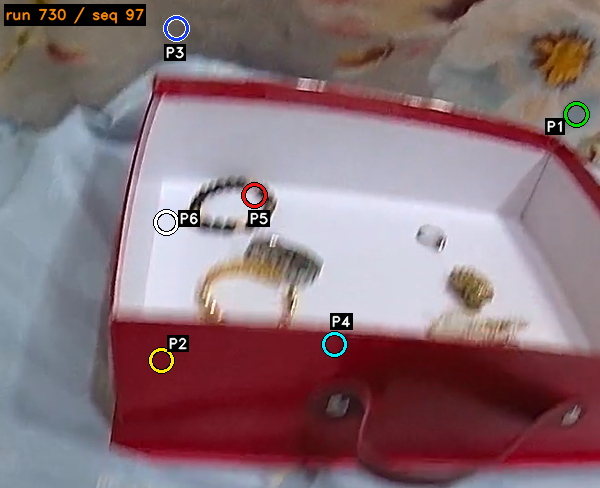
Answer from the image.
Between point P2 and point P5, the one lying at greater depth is point P5.
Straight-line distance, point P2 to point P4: 2.6 in.
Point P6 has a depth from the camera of 15.3 in.
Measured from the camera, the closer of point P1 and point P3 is point P3.
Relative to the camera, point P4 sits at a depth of 8.2 in.
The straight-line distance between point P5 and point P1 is 14.6 in.
